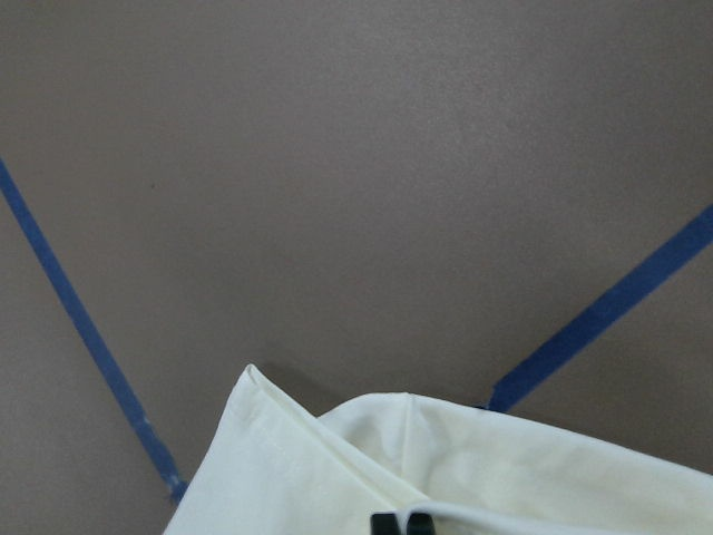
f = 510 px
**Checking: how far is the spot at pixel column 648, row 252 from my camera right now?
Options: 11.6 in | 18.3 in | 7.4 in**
7.4 in

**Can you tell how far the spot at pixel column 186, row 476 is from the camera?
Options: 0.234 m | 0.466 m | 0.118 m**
0.234 m

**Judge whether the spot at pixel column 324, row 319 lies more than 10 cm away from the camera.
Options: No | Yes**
Yes

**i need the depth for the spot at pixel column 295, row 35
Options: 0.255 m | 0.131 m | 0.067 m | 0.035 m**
0.255 m

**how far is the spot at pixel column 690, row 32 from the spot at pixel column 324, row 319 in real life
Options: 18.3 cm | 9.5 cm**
18.3 cm

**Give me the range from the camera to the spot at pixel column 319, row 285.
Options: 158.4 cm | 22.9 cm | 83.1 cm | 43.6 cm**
22.9 cm

